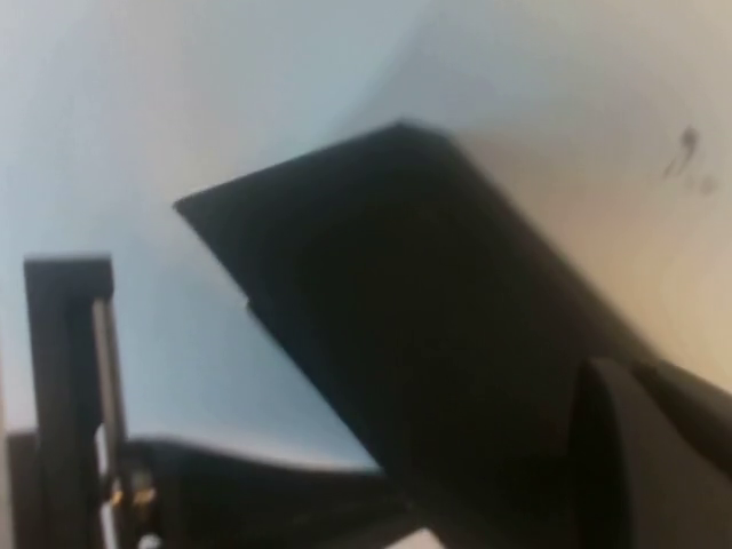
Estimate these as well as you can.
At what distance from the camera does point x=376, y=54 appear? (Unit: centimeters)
approx. 21.6 cm

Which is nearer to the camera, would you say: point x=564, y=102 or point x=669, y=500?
point x=669, y=500

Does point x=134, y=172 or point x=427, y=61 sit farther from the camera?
point x=134, y=172

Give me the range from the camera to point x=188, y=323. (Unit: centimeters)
approx. 25.7 cm

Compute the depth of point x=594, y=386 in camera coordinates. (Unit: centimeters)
approx. 10.5 cm

